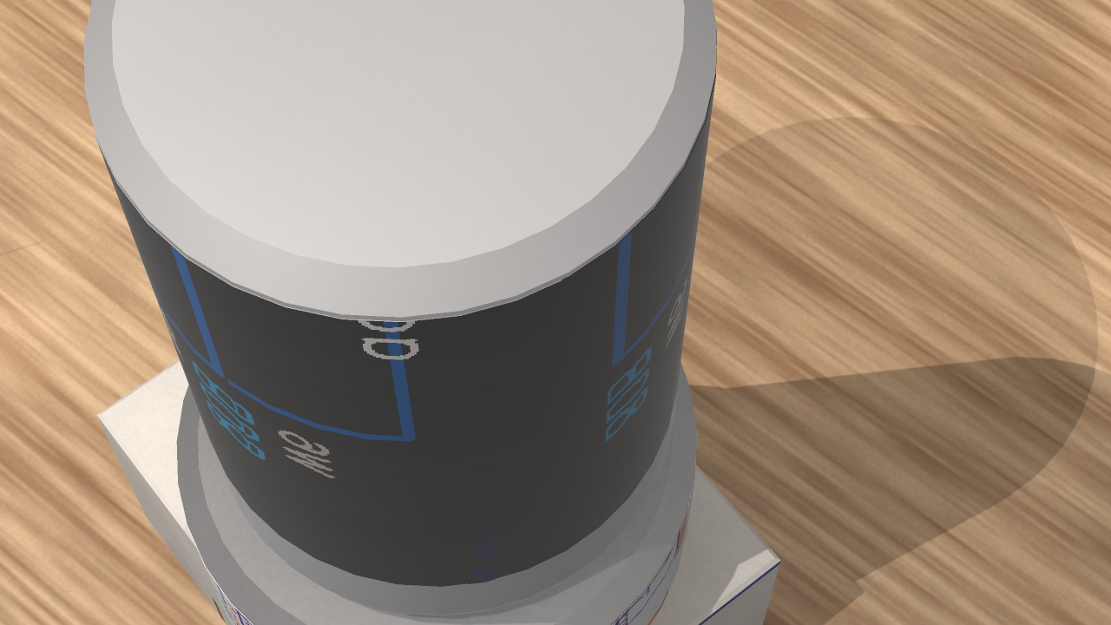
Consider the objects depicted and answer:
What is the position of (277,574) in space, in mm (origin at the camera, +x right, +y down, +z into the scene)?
(-43, 41, 325)

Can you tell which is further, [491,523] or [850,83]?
[850,83]

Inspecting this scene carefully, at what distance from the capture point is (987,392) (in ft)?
1.430

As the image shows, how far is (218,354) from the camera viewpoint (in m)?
0.253

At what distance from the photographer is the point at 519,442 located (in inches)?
10.39

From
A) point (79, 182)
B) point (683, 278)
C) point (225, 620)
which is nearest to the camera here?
point (683, 278)

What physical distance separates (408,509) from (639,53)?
0.075m

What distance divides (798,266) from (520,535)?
0.563 feet

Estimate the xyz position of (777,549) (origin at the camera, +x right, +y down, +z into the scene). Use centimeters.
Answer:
(4.5, 4.8, 42.0)

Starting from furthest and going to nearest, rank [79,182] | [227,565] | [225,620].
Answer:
[79,182]
[225,620]
[227,565]

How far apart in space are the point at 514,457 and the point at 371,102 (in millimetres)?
56

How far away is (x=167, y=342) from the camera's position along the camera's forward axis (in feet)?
1.448

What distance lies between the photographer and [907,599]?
16.36 inches

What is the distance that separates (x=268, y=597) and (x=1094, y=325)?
0.668ft

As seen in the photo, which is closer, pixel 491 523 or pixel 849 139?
pixel 491 523

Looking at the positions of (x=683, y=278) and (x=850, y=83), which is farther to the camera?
(x=850, y=83)

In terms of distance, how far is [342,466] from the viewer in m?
0.268

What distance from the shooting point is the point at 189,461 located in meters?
0.335

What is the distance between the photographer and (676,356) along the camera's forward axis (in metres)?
0.294

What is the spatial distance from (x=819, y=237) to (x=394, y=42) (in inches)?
8.99

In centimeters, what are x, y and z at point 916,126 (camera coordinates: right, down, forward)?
(8.1, -4.2, 46.5)

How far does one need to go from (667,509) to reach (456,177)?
115 mm

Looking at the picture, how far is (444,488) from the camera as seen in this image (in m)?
0.272
